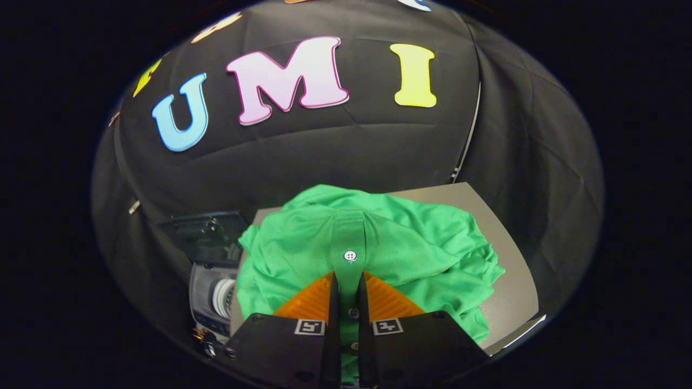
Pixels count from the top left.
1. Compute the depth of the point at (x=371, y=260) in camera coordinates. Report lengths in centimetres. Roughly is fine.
15 centimetres.
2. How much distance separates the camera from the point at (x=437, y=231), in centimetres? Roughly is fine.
18 centimetres.
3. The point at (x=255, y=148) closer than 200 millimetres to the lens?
No.
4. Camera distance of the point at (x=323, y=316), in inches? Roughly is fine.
3 inches.
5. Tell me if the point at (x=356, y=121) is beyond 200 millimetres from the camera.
Yes.
